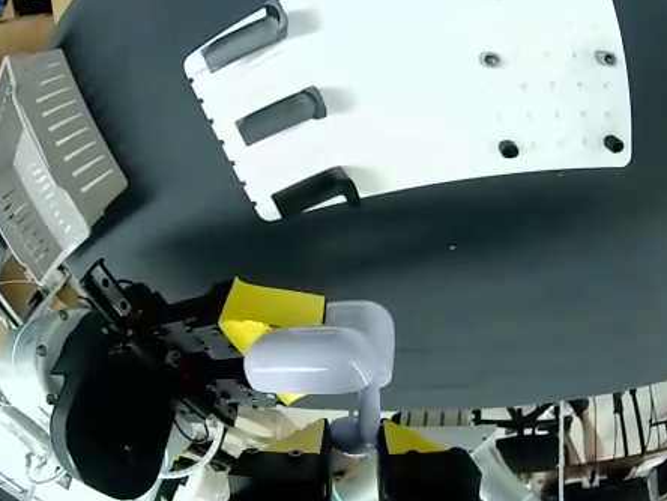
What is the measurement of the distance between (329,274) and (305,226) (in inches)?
2.20

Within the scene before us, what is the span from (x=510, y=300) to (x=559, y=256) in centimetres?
6.5

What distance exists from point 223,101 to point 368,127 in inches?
4.38

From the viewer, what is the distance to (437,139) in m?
0.192

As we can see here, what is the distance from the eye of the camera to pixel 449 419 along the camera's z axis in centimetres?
60.4

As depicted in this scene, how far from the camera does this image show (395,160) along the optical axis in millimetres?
210

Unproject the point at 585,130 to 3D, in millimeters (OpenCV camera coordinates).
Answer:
(161, -89, 150)

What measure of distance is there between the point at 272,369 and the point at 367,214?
177 millimetres

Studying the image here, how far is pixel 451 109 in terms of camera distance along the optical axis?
0.582ft

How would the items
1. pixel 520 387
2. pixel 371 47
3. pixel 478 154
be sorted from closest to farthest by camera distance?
1. pixel 371 47
2. pixel 478 154
3. pixel 520 387

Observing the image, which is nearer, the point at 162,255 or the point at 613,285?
the point at 613,285

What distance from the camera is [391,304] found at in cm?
30.4

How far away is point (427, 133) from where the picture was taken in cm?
19.2

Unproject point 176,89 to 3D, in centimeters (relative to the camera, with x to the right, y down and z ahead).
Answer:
(-13.3, -14.1, 22.1)

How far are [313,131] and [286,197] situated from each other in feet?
0.167

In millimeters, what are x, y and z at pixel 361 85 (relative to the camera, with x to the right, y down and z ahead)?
(16, -108, 185)

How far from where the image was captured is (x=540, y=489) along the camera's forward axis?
572 mm

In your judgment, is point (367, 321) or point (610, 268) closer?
point (367, 321)

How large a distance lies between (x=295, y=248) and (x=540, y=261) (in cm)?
21.9

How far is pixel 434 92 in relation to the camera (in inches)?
6.87

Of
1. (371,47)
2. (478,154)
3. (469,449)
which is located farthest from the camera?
(469,449)

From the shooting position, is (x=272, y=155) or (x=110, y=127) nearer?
(x=272, y=155)

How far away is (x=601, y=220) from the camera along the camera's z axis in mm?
185
